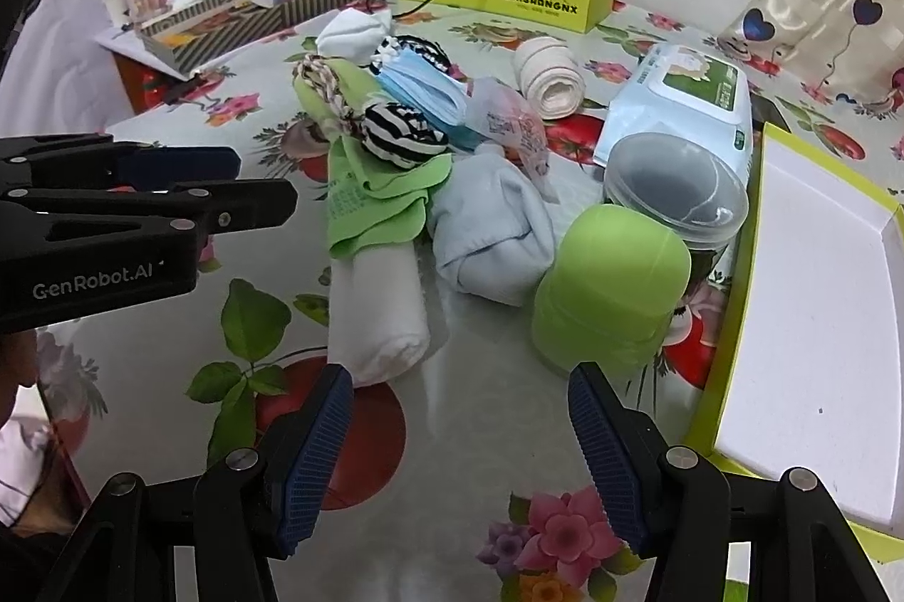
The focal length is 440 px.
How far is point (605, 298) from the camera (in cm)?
13.6
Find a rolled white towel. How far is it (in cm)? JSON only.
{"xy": [380, 315], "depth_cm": 16.5}
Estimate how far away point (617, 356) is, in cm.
14.9
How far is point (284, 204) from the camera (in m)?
0.161
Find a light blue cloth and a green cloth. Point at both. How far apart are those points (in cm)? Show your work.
Light blue cloth: pixel (494, 230), depth ≈ 18.5 cm
Green cloth: pixel (380, 194), depth ≈ 20.3 cm
Gap in the image plane ≈ 5.5 cm
Depth gap = 20.3 - 18.5 = 1.8 cm
Straight-line distance = sqrt(gap in the image plane^2 + depth gap^2) = sqrt(5.5^2 + 1.8^2) = 5.8 cm
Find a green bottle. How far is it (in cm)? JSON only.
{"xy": [608, 301], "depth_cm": 13.5}
